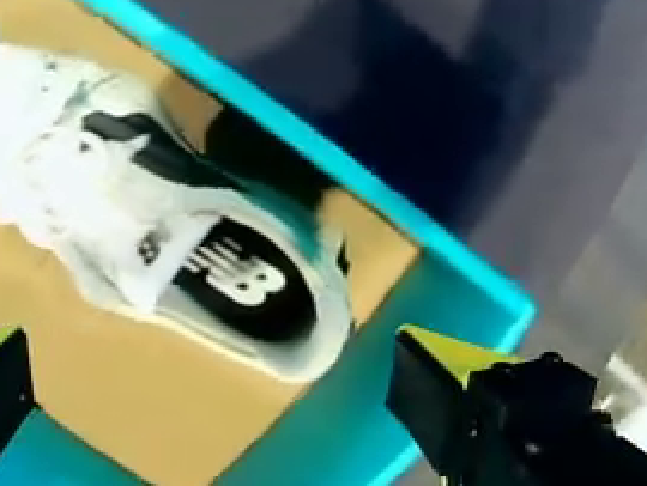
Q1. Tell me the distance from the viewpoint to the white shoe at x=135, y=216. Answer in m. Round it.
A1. Approx. 0.22 m

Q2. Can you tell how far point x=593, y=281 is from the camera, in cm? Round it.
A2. Approx. 40 cm

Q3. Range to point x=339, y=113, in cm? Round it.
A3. Approx. 33 cm

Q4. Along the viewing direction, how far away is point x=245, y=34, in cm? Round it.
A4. Approx. 31 cm

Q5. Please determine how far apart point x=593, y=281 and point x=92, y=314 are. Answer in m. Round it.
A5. Approx. 0.40 m

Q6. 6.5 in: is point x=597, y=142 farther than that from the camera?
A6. Yep

